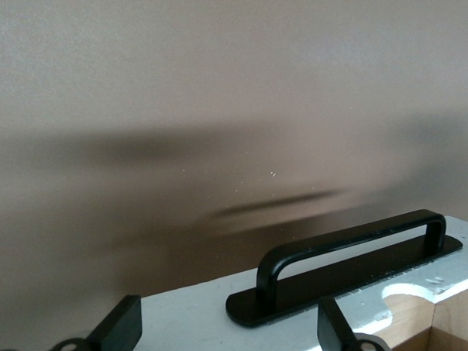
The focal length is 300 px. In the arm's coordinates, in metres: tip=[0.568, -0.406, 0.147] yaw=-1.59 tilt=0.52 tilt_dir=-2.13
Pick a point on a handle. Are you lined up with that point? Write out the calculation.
Handle: pixel (348, 256)
Spot straight below the gripper: (168, 205)
Offset right in the picture ~ 0.107 m
Offset up in the picture ~ -0.014 m
Picture right, in the arm's axes = (cos(yaw), sin(yaw)) = (cos(-1.59), sin(-1.59)) = (-0.019, -1.000)
Picture up, in the arm's axes = (-sin(yaw), cos(yaw)) = (1.000, -0.019)
Move = offset right * picture right + offset up * picture up = 0.107 * (-0.019, -1.000) + (-0.014) * (1.000, -0.019) = (-0.016, -0.107) m
Goal = tip + move = (0.568, -0.406) + (-0.016, -0.107) = (0.552, -0.513) m
Length of the move = sqrt((-0.016)**2 + (-0.107)**2) = 0.108 m
Lined up (within 0.02 m)? 0.108 >= 0.02, so no
